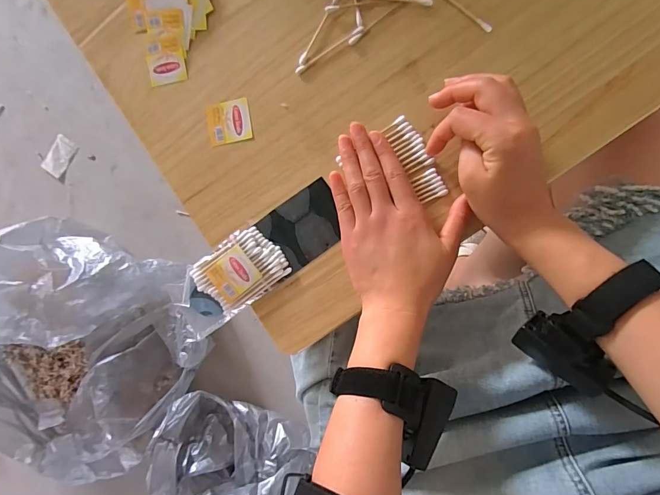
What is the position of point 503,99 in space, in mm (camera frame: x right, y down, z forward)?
(130, -109, 281)

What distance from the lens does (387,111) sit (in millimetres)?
349

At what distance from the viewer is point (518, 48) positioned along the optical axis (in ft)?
1.079

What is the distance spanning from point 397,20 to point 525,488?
416 millimetres

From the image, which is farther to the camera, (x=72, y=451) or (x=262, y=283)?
(x=72, y=451)

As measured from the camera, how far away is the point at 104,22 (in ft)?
1.320

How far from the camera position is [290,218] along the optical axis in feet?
1.195

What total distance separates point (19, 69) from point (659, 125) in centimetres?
136.5

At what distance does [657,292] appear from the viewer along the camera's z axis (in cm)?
23.5

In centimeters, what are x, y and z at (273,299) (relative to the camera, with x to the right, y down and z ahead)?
(-5.4, 5.2, 36.4)

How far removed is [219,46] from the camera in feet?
1.262

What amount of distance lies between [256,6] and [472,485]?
1.592 feet

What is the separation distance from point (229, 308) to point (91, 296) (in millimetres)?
656

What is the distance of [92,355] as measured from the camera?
0.849 meters

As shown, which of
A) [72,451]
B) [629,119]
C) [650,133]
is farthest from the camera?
[72,451]

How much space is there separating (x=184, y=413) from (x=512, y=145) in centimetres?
82.8

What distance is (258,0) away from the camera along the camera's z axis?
0.379m

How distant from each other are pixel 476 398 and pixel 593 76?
0.293m

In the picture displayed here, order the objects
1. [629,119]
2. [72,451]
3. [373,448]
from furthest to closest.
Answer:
[72,451] > [629,119] > [373,448]

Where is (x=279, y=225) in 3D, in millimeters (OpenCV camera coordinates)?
(-48, -20, 368)

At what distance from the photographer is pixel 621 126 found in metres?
0.312

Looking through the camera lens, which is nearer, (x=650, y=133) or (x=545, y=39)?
(x=545, y=39)

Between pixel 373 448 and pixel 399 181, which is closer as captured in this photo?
pixel 373 448
